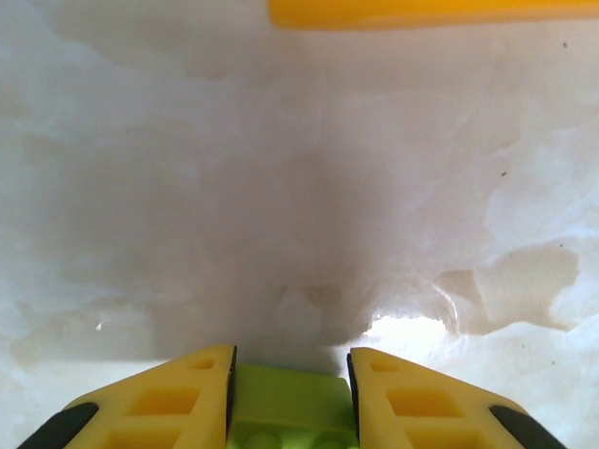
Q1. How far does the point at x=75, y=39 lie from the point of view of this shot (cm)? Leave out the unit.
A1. 7.4

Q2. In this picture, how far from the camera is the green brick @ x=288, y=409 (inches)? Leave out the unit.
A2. 3.2

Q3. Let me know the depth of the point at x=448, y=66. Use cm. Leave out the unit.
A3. 8.5

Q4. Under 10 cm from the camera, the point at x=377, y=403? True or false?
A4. True

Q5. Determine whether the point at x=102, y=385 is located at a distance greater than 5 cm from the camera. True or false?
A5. True

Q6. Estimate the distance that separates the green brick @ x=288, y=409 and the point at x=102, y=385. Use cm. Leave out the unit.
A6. 5.3

